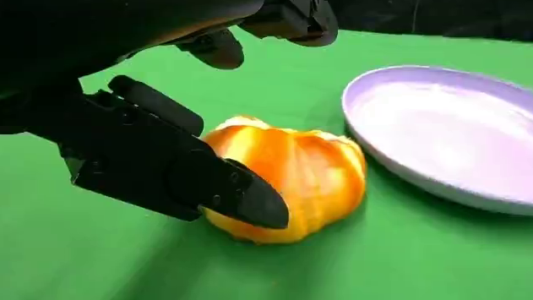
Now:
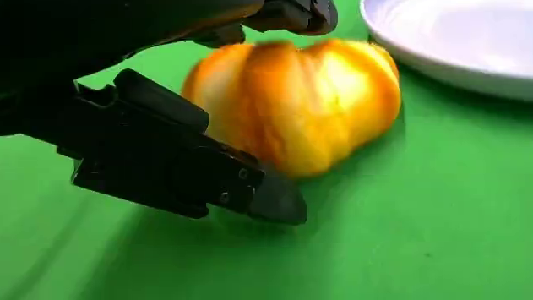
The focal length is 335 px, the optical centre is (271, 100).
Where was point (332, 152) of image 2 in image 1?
[306, 226]
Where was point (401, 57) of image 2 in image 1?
[370, 152]
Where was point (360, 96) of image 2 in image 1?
[335, 185]
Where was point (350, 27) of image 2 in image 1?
[329, 112]
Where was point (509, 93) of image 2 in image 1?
[447, 197]
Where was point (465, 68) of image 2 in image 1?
[416, 173]
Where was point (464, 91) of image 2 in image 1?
[414, 188]
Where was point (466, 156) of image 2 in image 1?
[410, 244]
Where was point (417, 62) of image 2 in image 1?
[382, 158]
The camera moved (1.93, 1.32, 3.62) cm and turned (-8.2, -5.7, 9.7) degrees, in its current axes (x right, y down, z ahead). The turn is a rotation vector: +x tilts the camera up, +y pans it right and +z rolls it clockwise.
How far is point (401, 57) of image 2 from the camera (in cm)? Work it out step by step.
Match in image 1: (370, 152)
Lens distortion: small
With the camera's turn undone = (370, 152) rotated by (8.2, 5.7, -9.7) degrees = (410, 84)
Disparity in y = 84 - 57 = 27 px
Pixels from centre = 84 - 100 = -16 px
Depth = (focal length × move down - pixels from centre × move ahead) / disparity = (335 × 1.32 - (-16) × 3.62) / 27 = (442.2 - (-57.92)) / 27 = 500.12 / 27 = 18.5 cm
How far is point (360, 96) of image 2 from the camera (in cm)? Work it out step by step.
Match in image 1: (335, 185)
Lens distortion: small
With the camera's turn undone = (335, 185) rotated by (8.2, 5.7, -9.7) degrees = (378, 122)
Disparity in y = 122 - 96 = 26 px
Pixels from centre = 122 - 100 = 22 px
Depth = (focal length × move down - pixels from centre × move ahead) / disparity = (335 × 1.32 - 22 × 3.62) / 26 = (442.2 - 79.64) / 26 = 362.56 / 26 = 13.9 cm
